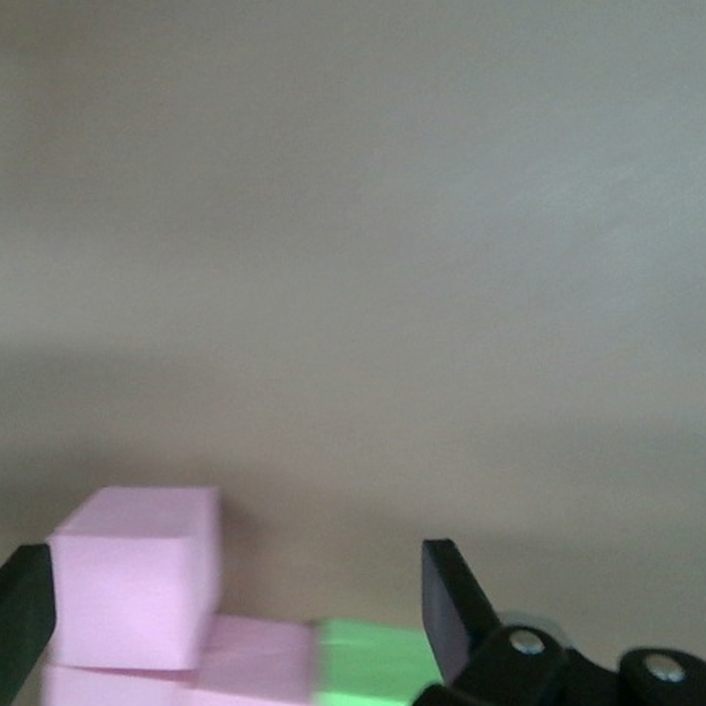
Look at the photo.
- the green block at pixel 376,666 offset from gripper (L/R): right 5.7 centimeters
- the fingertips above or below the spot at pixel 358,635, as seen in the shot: above
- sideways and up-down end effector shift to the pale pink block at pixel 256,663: right 0.1 centimeters; down 11.4 centimeters
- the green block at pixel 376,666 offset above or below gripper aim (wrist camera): down 11.7 centimeters
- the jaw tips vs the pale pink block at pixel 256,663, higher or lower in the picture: higher
